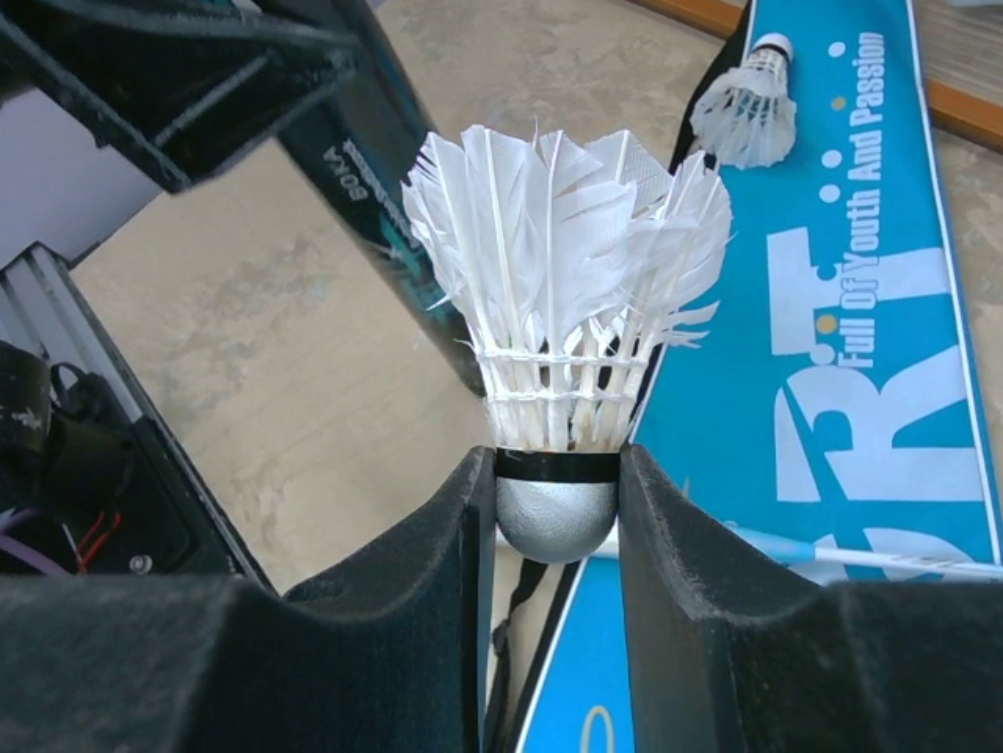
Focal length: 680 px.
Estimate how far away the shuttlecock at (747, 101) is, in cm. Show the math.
True span ≈ 5.7 cm
Edges: (698, 101), (792, 101)
Span in pixels = 792 - 698 = 94 px
Depth = focal length · true span / span in pixels = 680 · 5.7 / 94 = 41.2 cm
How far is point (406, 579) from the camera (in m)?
0.077
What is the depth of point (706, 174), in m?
0.127
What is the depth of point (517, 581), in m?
0.393
